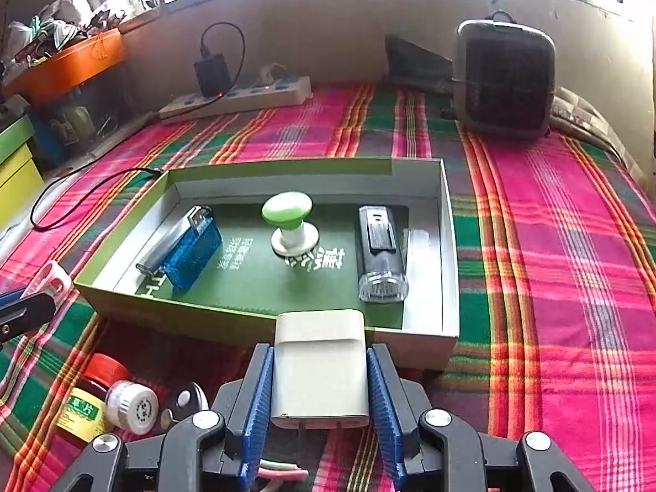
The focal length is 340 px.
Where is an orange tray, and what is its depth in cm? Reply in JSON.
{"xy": [72, 64], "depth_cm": 39.9}
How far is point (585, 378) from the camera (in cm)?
13.9
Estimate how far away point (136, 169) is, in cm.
36.5
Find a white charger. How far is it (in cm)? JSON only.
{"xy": [320, 378], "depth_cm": 11.0}
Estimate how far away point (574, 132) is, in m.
0.32
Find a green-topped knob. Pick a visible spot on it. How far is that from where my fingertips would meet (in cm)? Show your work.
Where the fingertips would meet: at (319, 363), depth ≈ 12.9 cm
Green-topped knob: at (286, 211), depth ≈ 21.8 cm
Forward = object depth − fingertip depth = 21.8 − 12.9 = 8.9 cm
Right of the fingertips ≈ -2.1 cm
Down from the fingertips ≈ -7.4 cm
Total distance = √(forward² + right² + down²) = √(8.9² + (-2.1)² + (-7.4)²) = 11.8 cm
